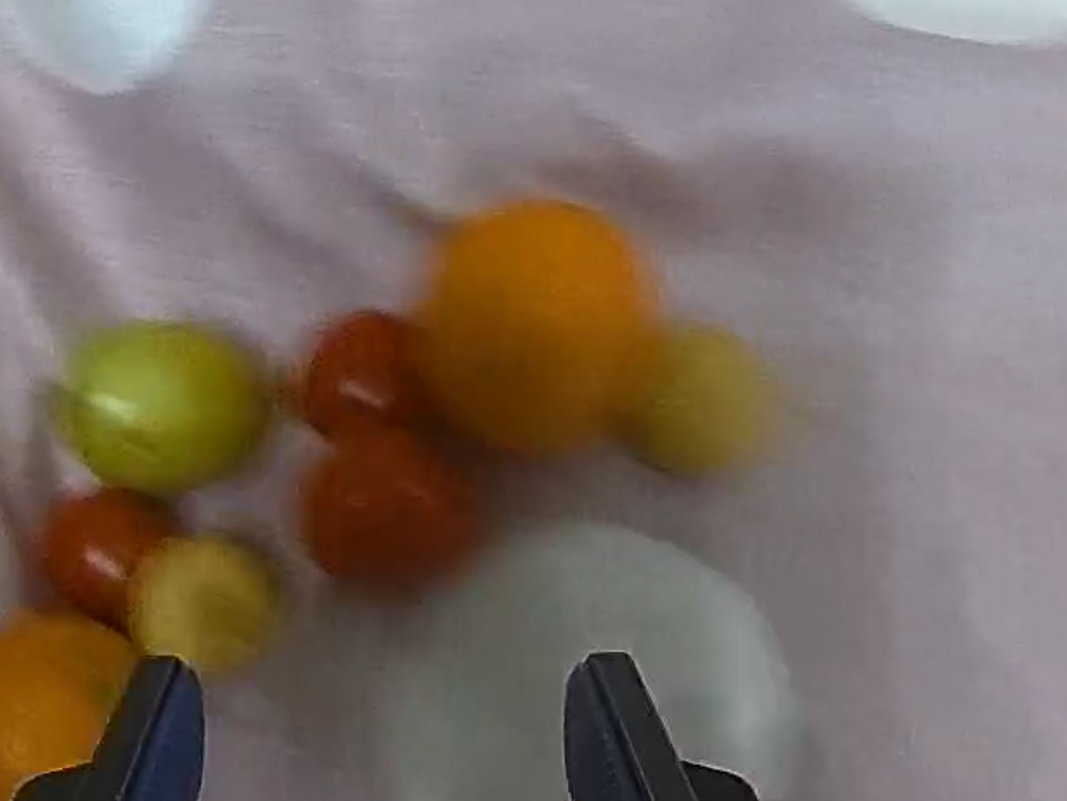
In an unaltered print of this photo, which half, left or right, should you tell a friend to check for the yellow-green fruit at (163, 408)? left
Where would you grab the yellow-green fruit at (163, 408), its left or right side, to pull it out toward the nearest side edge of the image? left
